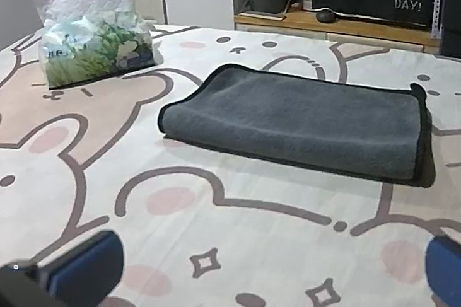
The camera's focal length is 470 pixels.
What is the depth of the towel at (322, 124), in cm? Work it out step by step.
Physical span: about 31.5 cm
Opposite edges: (163, 107), (431, 137)
Apparent span = sqrt((431 - 163)^2 + (137 - 107)^2) = 270 px
Depth = focal length * physical span / apparent span = 470 * 31.5 / 270 = 54.8 cm
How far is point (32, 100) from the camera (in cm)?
64.1
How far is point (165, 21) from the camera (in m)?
2.65
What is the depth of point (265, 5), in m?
2.45
